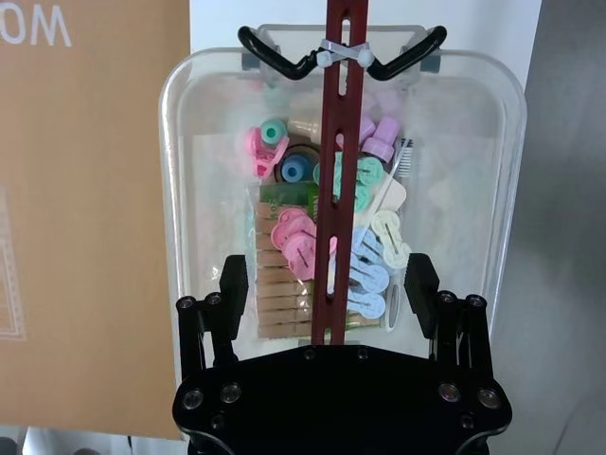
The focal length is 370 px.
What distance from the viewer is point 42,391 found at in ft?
1.590

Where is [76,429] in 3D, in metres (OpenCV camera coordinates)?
(-0.302, 0.271, 0.495)

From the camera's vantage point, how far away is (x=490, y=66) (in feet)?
0.614

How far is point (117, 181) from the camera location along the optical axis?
413mm

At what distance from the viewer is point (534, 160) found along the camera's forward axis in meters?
0.834

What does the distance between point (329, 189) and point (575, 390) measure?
124.0 cm

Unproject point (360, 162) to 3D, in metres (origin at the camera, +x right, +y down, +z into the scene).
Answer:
(0.052, -0.057, 0.323)

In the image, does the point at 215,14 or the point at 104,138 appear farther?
the point at 104,138

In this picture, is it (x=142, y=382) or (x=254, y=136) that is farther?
(x=142, y=382)

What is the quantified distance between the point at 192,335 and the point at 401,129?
0.270 m

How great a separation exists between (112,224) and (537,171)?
0.874 meters

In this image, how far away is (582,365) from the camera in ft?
3.311

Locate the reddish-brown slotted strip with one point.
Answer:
(336, 170)

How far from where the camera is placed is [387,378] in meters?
0.113

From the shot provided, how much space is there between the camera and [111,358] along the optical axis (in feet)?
1.535

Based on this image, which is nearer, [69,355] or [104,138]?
[104,138]

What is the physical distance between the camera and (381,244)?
336 millimetres

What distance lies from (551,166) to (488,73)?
31.77 inches
